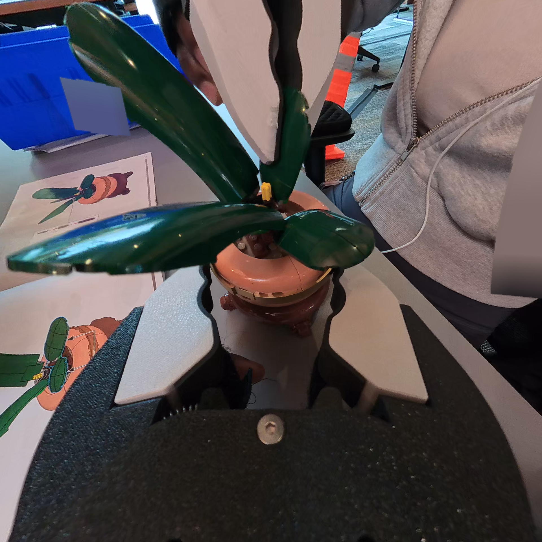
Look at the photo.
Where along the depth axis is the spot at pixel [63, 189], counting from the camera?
11.7in

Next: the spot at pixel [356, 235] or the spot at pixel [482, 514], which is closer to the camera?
The spot at pixel [482, 514]

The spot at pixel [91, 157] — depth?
13.5in

